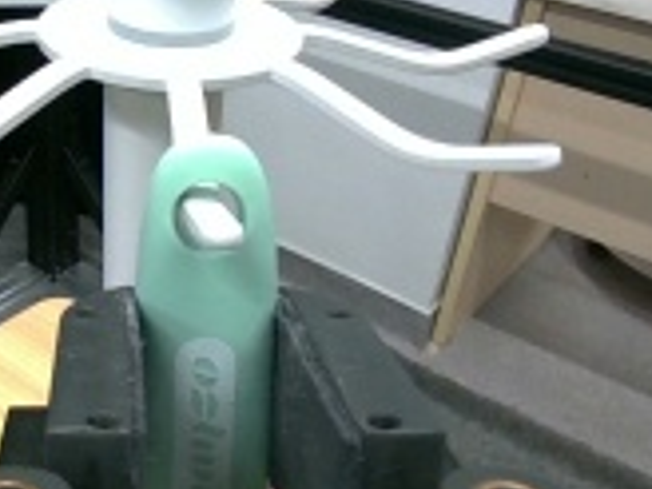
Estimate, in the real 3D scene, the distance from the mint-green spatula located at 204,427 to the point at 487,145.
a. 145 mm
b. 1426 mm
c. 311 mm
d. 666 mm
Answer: b
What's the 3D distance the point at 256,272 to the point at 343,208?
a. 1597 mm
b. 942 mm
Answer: a
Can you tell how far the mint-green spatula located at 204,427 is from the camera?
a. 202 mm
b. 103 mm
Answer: b
